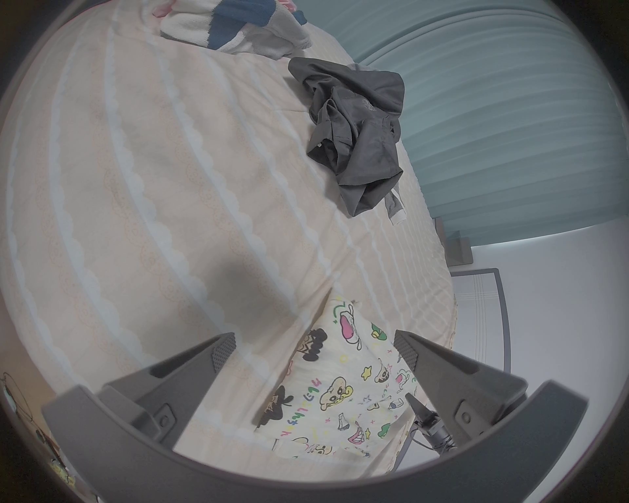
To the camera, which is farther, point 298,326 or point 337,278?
point 337,278

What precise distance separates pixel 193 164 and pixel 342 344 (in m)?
0.264

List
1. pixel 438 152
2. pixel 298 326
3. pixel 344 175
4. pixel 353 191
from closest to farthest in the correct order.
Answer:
pixel 298 326 → pixel 344 175 → pixel 353 191 → pixel 438 152

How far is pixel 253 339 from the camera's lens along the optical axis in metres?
0.162

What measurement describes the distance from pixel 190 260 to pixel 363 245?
0.291 metres

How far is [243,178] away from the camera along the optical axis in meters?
0.181

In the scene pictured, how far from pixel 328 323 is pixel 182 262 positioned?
17.3cm

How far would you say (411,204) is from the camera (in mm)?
691

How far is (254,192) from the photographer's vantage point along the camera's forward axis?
188mm

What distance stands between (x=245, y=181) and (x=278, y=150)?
0.261ft

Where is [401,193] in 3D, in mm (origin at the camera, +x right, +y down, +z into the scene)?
(335, -223, 590)

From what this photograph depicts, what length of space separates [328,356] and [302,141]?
31.8 cm

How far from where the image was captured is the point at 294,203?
227 mm

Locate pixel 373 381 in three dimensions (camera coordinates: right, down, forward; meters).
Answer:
(0.098, 0.212, 0.227)

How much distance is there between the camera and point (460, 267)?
117.2cm

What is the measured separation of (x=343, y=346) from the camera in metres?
0.191

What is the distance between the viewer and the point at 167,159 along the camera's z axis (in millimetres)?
123

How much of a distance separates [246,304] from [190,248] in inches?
3.09

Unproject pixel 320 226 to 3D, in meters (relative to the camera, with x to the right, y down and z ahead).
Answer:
(0.010, -0.039, 0.255)

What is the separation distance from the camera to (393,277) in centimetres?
41.6

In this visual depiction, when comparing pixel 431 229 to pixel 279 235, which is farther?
pixel 431 229

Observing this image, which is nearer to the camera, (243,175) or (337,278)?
(243,175)

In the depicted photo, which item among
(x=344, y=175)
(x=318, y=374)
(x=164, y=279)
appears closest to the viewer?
(x=164, y=279)
